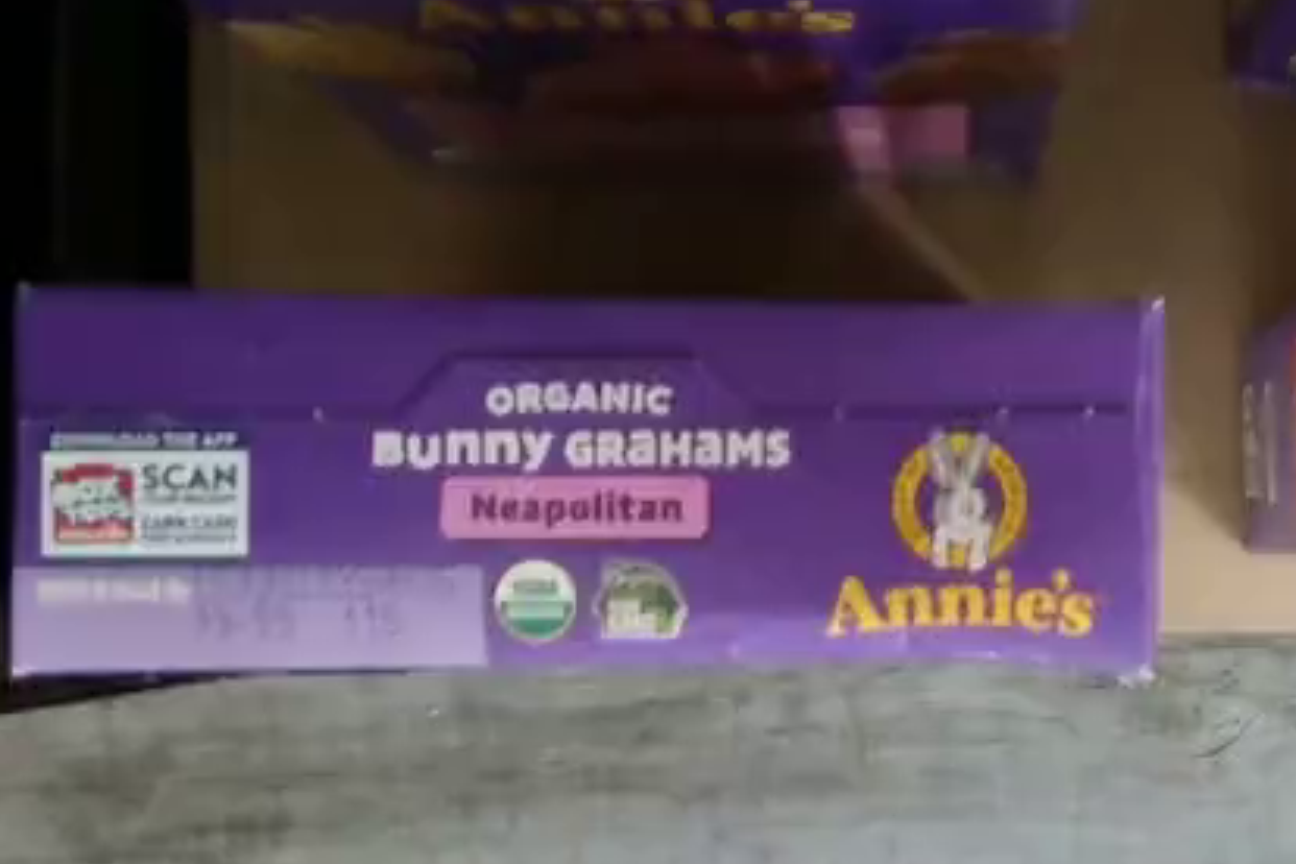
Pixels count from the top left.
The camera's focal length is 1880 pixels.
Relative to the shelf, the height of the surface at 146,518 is 20.0 centimetres.
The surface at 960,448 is 20.1 centimetres above the shelf.
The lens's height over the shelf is 42.1 centimetres.
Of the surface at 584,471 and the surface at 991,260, the surface at 584,471 is higher.
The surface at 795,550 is 20.1 centimetres above the shelf.
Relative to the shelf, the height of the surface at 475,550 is 20.0 centimetres.
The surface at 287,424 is 20.0 centimetres above the shelf.
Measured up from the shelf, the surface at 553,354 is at 20.1 centimetres.
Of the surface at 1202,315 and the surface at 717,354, the surface at 717,354 is higher.
